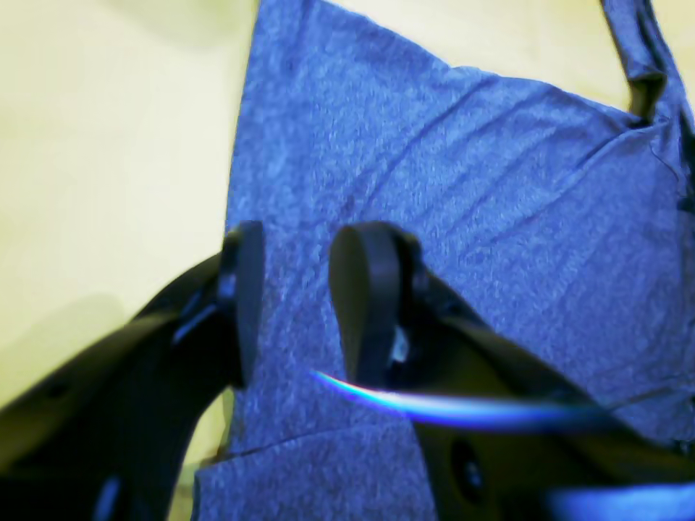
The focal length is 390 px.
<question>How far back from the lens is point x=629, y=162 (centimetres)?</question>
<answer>40.2</answer>
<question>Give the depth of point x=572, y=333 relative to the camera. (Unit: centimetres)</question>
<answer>35.2</answer>
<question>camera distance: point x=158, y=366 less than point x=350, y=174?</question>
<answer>Yes</answer>
